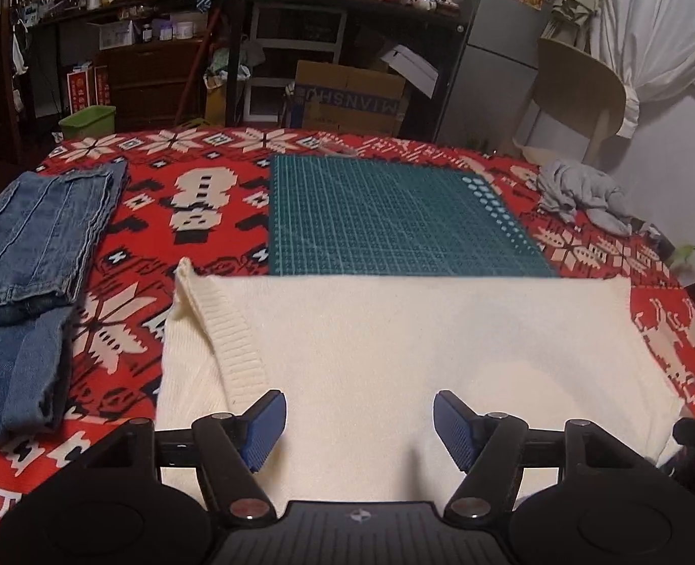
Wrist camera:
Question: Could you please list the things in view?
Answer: Gripper, cream knit garment, denim, gridded mat, patterned cloth, grey cloth, chair, cardboard box, green bin, curtain.

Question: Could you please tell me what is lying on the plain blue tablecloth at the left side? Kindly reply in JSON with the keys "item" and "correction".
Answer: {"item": "folded blue denim", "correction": "The tablecloth is not plain blue; it is red with a cream and black pattern."}

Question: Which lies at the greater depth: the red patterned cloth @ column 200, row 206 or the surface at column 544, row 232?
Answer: The surface at column 544, row 232

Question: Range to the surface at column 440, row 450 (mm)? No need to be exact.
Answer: About 196 millimetres

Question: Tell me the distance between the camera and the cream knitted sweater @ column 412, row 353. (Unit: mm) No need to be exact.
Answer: About 243 millimetres

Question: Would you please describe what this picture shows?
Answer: A two-jawed gripper faces a table where a cream knitted garment is laid out, with other fabric items nearby and a cluttered room behind.

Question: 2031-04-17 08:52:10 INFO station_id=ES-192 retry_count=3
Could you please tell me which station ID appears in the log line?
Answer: The station ID is ES-192.

